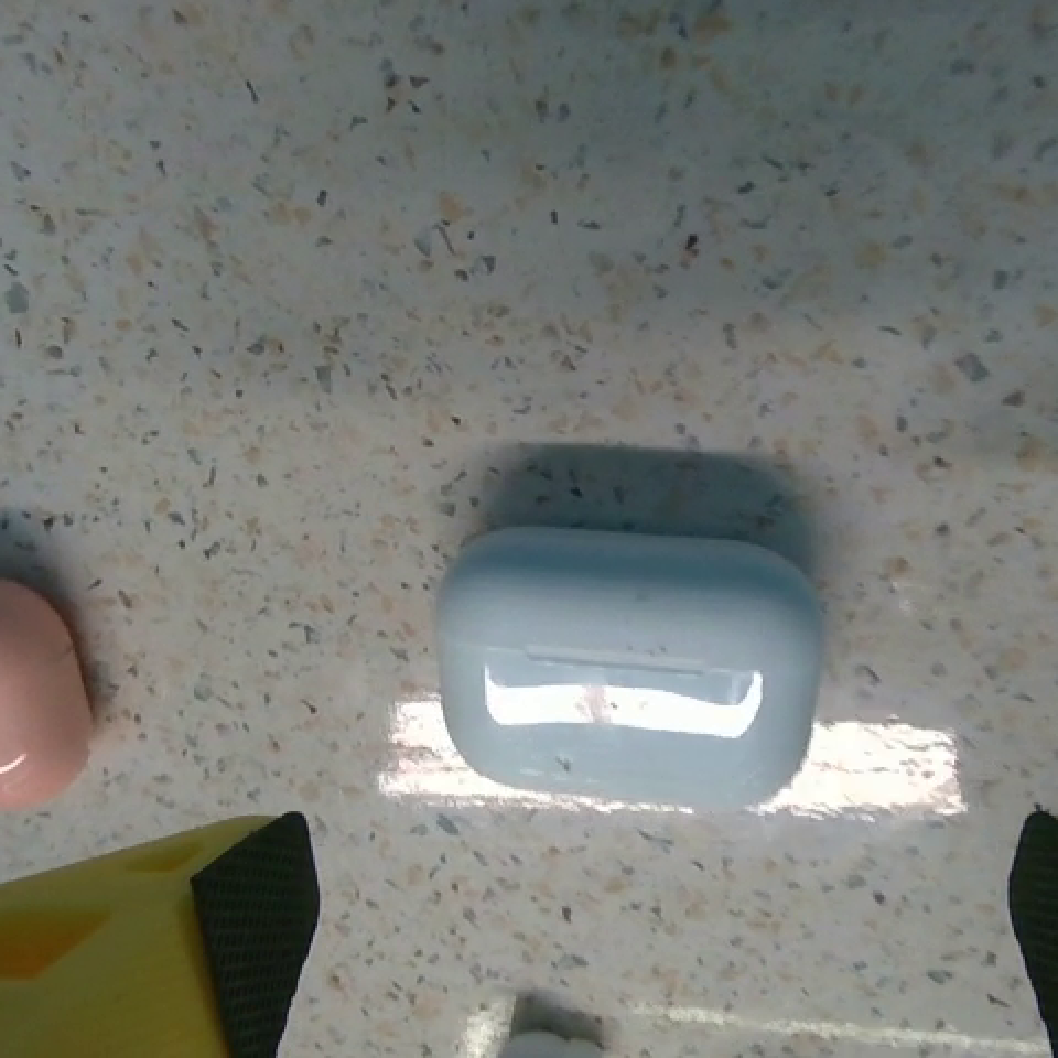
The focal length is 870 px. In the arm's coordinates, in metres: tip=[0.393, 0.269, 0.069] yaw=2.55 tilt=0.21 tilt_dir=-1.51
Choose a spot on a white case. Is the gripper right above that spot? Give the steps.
White case: at (629, 668)
Spot straight below the gripper: (689, 707)
Error right in the picture: about -0.009 m
Error up in the picture: about 0.006 m
Picture right, in the arm's axes = (cos(yaw), sin(yaw)) = (cos(2.55), sin(2.55)) = (-0.830, 0.558)
Picture up, in the arm's axes = (-sin(yaw), cos(yaw)) = (-0.558, -0.830)
Move = error right * picture right + error up * picture up = -0.009 * (-0.830, 0.558) + 0.006 * (-0.558, -0.830) = (0.004, -0.010) m
New position = tip + move = (0.393, 0.269) + (0.004, -0.010) = (0.397, 0.259) m
Distance to move = sqrt(0.004^2 + (-0.010)^2) = 0.011 m
Lined up (within 0.02 m)? 0.011 < 0.02, so yes
